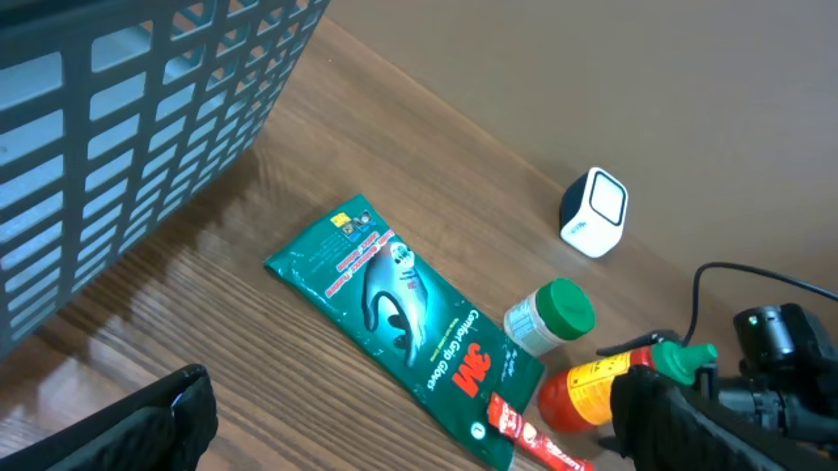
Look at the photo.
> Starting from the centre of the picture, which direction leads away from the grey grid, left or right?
right
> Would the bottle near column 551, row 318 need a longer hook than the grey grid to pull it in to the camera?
yes
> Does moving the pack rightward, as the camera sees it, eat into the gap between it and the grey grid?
no
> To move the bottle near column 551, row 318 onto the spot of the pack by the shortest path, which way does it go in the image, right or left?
left
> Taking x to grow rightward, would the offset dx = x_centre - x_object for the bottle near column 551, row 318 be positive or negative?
negative
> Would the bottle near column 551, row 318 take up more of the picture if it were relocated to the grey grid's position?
yes
